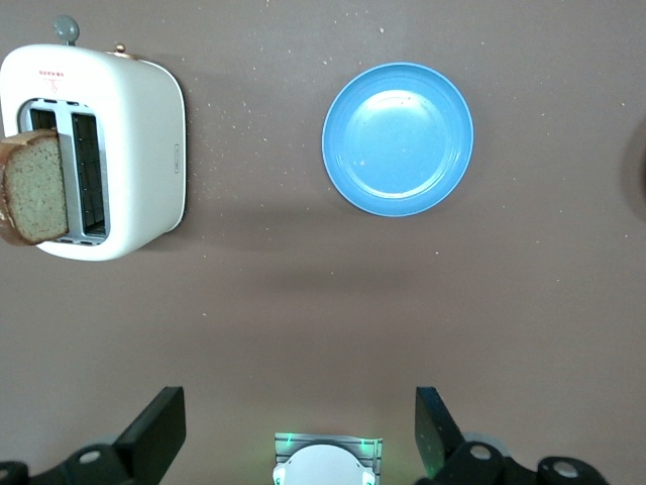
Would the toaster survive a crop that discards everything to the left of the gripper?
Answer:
no
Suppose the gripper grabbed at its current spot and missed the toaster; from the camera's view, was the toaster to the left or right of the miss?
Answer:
left
